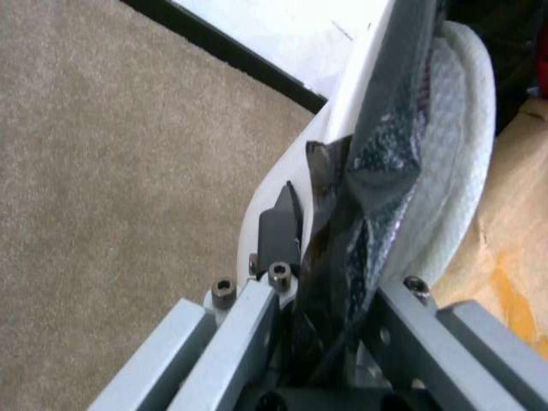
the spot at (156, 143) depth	0.506 meters
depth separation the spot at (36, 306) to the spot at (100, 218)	0.070 meters
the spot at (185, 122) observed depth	0.555 meters
